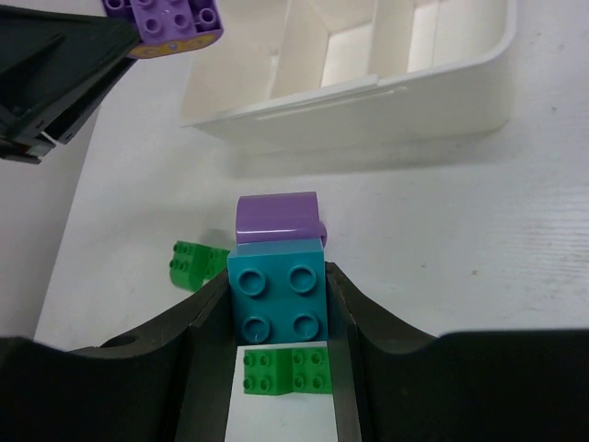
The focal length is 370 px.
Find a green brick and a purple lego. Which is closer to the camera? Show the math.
Green brick: pixel (267, 367), depth ≈ 25.9 cm
Purple lego: pixel (281, 216), depth ≈ 14.0 cm
Depths: 14.0 < 25.9
Closer: purple lego
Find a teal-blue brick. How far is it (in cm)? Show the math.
Location: (277, 276)
Edges: (274, 241), (281, 342)
Size in pixels = √((281 − 274)² + (342 − 241)²) = 101 px
Real size ≈ 3.4 cm
Depth = focal length × real size ÷ size in pixels = 370 × 3.4 ÷ 101 = 12.5 cm
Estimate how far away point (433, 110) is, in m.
0.230
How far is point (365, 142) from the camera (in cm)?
30.0
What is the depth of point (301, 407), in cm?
28.9
